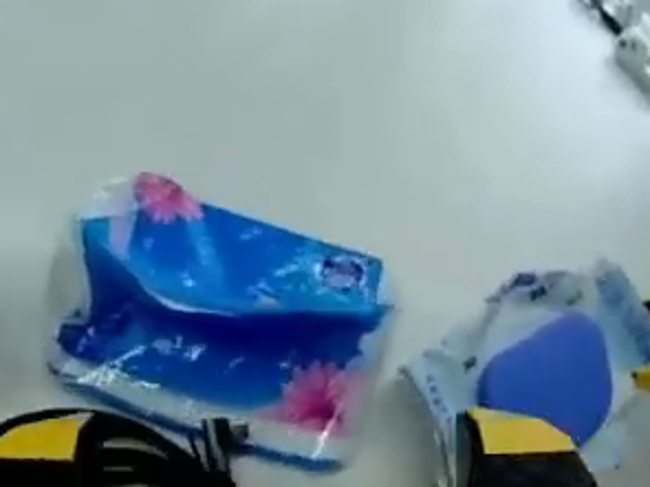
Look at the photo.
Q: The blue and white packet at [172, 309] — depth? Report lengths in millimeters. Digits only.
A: 178
